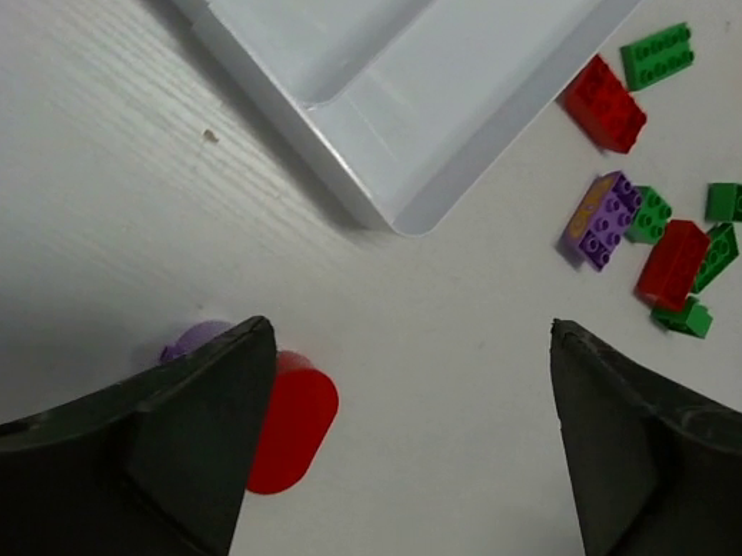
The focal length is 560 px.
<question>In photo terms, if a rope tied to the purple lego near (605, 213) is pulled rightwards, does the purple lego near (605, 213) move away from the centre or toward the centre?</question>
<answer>away from the centre</answer>
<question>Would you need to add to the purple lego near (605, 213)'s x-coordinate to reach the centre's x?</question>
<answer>no</answer>
